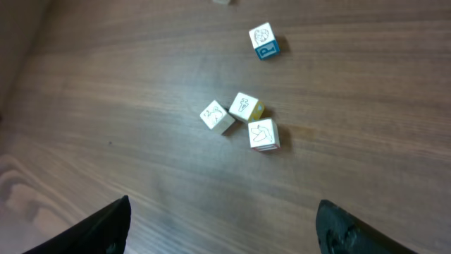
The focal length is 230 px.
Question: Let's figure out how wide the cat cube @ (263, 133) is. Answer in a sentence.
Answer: I'd put it at 34 millimeters.

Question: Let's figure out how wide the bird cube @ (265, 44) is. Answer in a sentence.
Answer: I'd put it at 29 millimeters.

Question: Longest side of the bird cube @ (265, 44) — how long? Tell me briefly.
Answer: Best guess, 43 millimeters.

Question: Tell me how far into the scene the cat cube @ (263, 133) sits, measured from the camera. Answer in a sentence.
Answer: I'd say 265 millimeters.

